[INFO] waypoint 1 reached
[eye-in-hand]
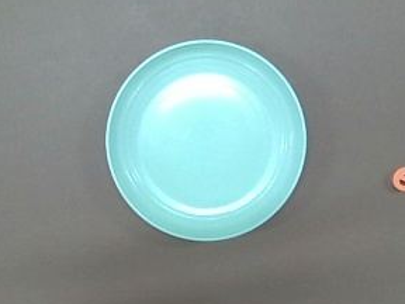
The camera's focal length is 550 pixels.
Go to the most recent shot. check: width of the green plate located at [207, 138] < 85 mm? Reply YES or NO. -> NO.
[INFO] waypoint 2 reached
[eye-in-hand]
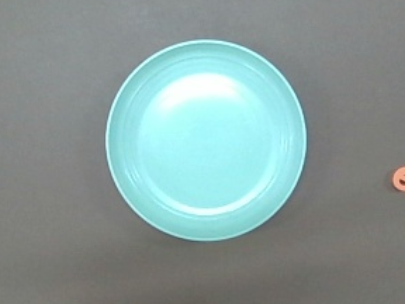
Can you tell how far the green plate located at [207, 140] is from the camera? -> 556 mm.
